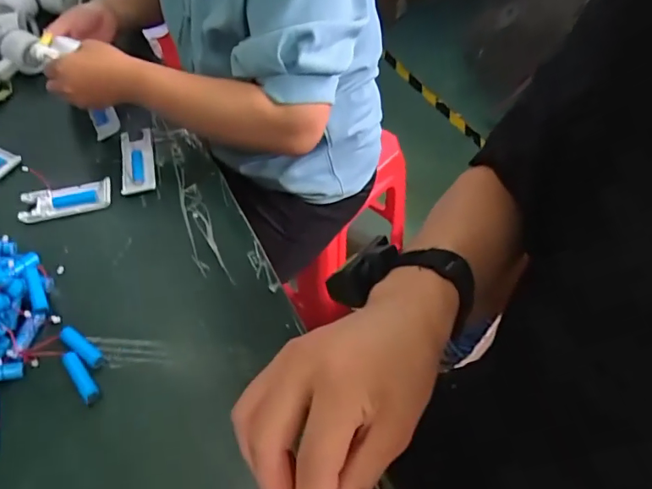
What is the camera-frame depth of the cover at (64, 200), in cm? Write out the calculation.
Opposite edges: (18, 213), (110, 195)
Actual size parallel to the image plane ≈ 11.1 cm
Size in the image = √((110 − 18)² + (213 − 195)²) = 94 px
Focal length ≈ 490 px
Depth = focal length × actual size ÷ size in the image = 490 × 11.1 ÷ 94 = 57.9 cm
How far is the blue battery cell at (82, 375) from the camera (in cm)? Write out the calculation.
Opposite edges: (66, 352), (94, 401)
Actual size parallel to the image plane ≈ 5.1 cm
Size in the image = √((94 − 66)² + (401 − 352)²) = 56 px
Depth = focal length × actual size ÷ size in the image = 490 × 5.1 ÷ 56 = 44.6 cm
